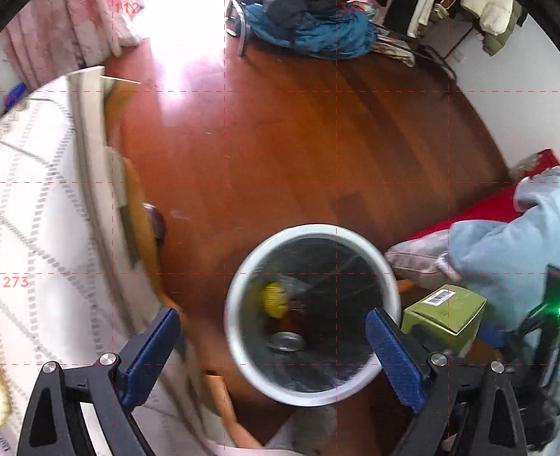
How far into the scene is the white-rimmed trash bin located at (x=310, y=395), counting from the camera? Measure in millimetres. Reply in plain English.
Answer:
Seen from the camera, the white-rimmed trash bin located at (x=310, y=395) lies at a depth of 249mm.
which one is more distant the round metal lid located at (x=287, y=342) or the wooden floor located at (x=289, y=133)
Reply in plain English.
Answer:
Between the round metal lid located at (x=287, y=342) and the wooden floor located at (x=289, y=133), the more distant from the lens is the wooden floor.
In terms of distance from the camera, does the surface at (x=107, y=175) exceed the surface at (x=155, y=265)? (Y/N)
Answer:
N.
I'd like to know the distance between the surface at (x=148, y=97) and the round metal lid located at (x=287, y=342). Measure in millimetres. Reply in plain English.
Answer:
Measured point to point, the surface at (x=148, y=97) and the round metal lid located at (x=287, y=342) are 807mm apart.
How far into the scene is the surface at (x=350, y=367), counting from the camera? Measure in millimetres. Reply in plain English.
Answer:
Along the camera's viewing axis, the surface at (x=350, y=367) is 296mm out.
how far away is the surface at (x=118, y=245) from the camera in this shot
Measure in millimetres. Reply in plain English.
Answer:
From the viewpoint of this photo, the surface at (x=118, y=245) is 179mm away.
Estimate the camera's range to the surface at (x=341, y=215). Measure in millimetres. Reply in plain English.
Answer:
From where the picture was taken, the surface at (x=341, y=215) is about 624mm away.
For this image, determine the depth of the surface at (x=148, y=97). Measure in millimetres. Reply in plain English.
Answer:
The range from the camera to the surface at (x=148, y=97) is 606mm.
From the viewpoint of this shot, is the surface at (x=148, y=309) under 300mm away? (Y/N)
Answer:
Y.
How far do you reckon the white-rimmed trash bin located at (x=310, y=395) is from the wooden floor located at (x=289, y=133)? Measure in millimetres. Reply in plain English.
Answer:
The white-rimmed trash bin located at (x=310, y=395) and the wooden floor located at (x=289, y=133) sit about 644mm from each other.
